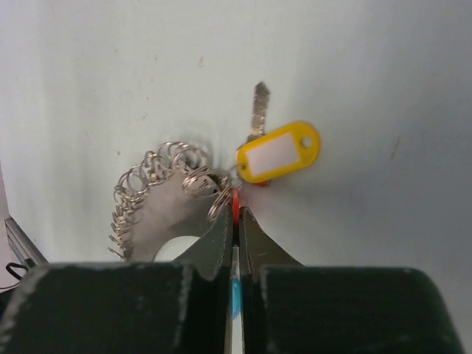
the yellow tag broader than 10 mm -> Yep
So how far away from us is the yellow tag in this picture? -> Looking through the camera, the yellow tag is about 142 mm away.
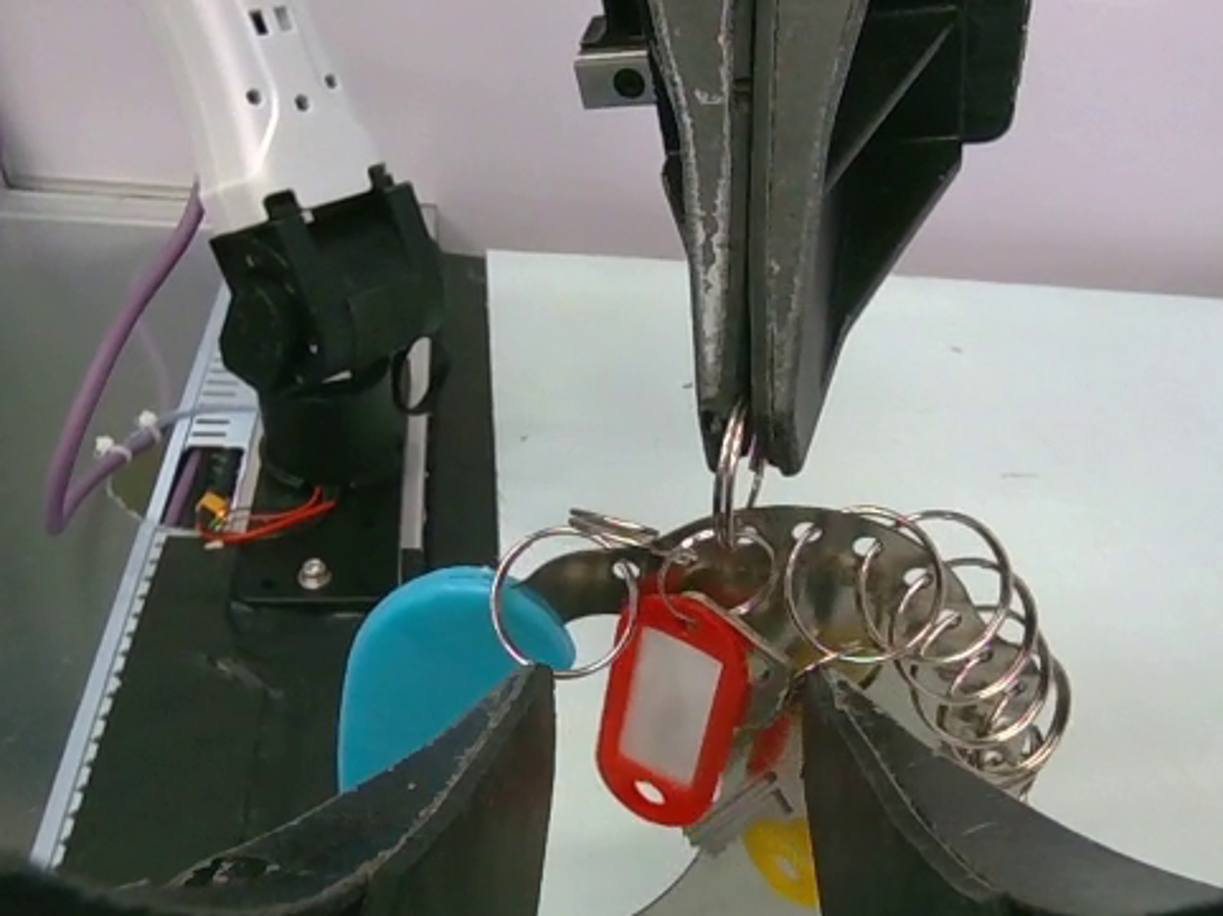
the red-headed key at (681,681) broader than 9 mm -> Yep
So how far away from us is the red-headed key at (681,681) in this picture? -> Looking through the camera, the red-headed key at (681,681) is about 154 mm away.
